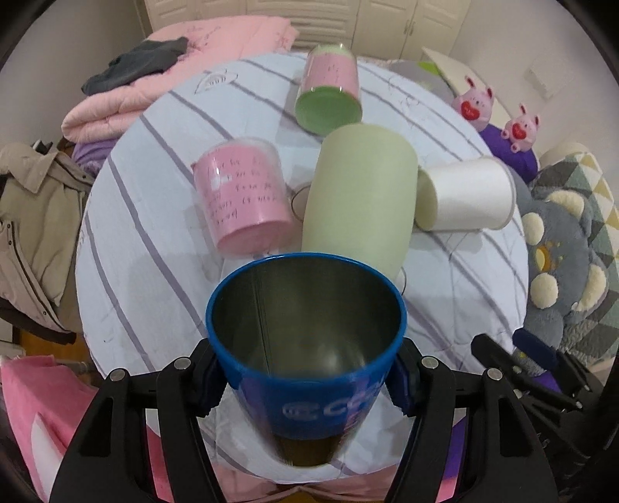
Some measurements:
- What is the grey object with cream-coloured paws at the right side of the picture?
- A plush toy
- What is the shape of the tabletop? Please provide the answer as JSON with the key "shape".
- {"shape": "round"}
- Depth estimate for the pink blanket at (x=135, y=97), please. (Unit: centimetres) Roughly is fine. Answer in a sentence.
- The scene depth at the pink blanket at (x=135, y=97) is 52 centimeters.
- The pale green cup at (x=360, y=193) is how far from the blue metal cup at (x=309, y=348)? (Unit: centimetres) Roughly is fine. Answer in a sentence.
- A straight line from the blue metal cup at (x=309, y=348) to the pale green cup at (x=360, y=193) would be 9 centimeters long.
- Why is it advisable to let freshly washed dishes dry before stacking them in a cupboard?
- Trapped moisture can cause unpleasant odours and encourage the growth of mould or bacteria.
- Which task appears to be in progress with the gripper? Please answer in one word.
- Grasping
